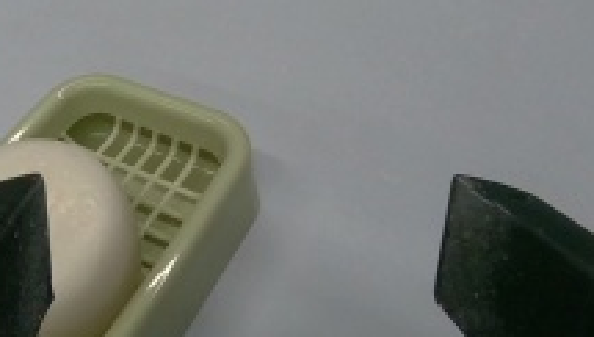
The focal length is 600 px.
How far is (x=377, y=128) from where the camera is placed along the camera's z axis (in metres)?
0.251

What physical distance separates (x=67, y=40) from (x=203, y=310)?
165 mm

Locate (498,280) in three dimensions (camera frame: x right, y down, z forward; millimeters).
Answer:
(28, 16, 91)

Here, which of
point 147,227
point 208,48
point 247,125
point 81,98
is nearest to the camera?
point 147,227

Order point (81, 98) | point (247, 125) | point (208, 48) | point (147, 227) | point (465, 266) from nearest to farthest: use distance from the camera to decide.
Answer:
point (465, 266) → point (147, 227) → point (81, 98) → point (247, 125) → point (208, 48)

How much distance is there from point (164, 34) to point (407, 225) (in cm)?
15.0

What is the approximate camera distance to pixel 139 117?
0.725 feet

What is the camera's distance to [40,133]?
0.692ft

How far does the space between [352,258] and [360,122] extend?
64mm

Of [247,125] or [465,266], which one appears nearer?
[465,266]

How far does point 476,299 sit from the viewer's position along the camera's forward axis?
0.096 metres

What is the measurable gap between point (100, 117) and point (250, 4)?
11.0cm

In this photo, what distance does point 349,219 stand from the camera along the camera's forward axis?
0.732 ft

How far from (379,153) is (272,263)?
2.54 inches

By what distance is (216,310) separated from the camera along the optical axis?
0.650ft

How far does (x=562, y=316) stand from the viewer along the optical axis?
7.9cm

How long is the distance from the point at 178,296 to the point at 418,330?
0.253 ft

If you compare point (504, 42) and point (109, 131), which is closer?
point (109, 131)

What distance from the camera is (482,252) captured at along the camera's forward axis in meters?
0.095

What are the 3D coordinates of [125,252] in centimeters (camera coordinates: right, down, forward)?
(-4.8, 2.4, 16.4)

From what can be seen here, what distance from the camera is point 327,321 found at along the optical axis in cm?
19.8

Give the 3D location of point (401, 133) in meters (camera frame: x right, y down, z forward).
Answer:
(0.040, -0.013, 0.250)

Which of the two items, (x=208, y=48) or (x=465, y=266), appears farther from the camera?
(x=208, y=48)
